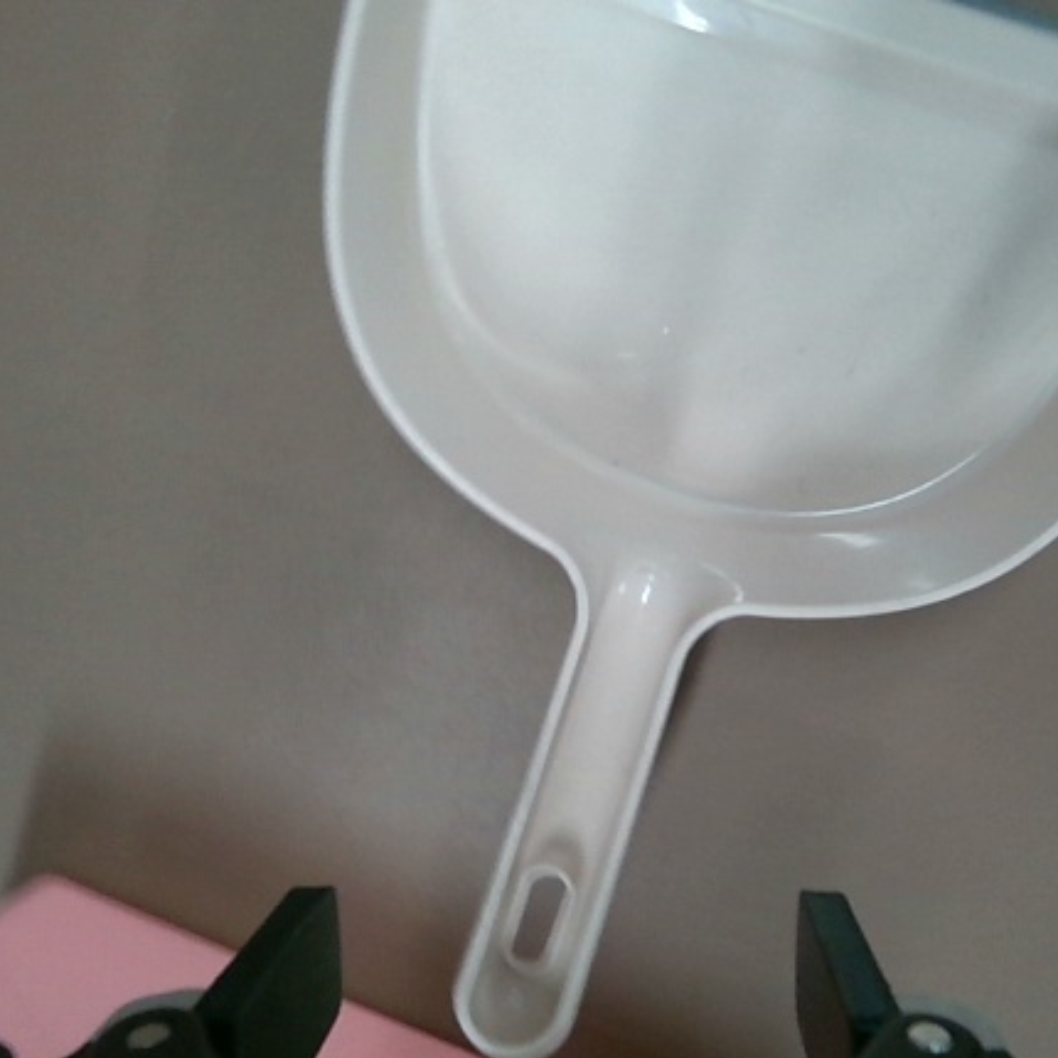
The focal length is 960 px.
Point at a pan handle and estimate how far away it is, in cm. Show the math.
Location: (554, 879)
Endpoints: (478, 1046), (664, 567)
Apparent span = sqrt((664 - 478)**2 + (1046 - 567)**2) = 514 px
True span ~ 13.4 cm
Depth = focal length * true span / apparent span = 960 * 13.4 / 514 = 25.0 cm
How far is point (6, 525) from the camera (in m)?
0.32
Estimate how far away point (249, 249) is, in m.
0.29
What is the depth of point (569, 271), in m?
0.28
